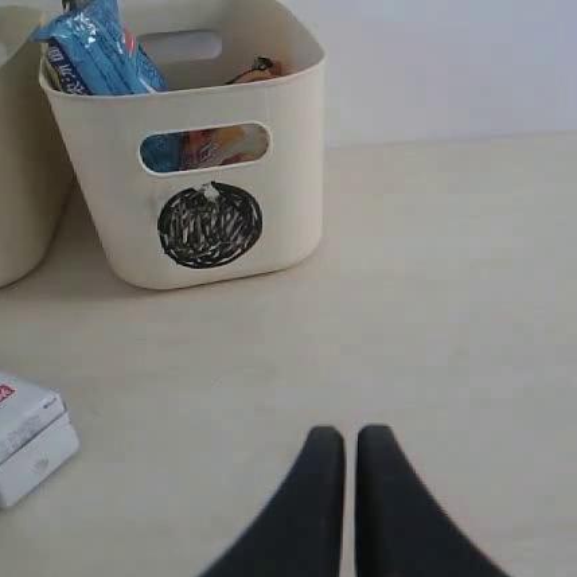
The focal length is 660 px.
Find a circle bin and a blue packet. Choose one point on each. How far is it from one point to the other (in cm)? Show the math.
Circle bin: at (276, 188), depth: about 43.8 cm
Blue packet: at (94, 57), depth: about 41.8 cm
Gap in the image plane: about 13.6 cm
Depth gap = 43.8 - 41.8 = 2.0 cm
Straight-line distance = sqrt(gap in the image plane^2 + depth gap^2) = sqrt(13.6^2 + 2.0^2) = 13.7 cm
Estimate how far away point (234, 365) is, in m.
0.405
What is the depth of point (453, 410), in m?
0.371
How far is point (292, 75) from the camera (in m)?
0.395
